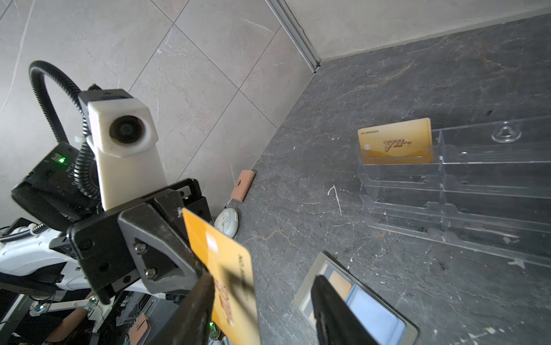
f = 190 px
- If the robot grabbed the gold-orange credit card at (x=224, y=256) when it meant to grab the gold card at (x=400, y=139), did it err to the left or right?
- left
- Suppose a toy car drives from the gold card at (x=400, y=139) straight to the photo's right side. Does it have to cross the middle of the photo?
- no
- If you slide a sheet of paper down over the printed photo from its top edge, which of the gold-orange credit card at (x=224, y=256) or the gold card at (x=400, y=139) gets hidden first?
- the gold card
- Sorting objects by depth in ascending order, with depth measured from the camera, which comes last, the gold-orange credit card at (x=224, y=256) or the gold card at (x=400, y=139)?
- the gold card
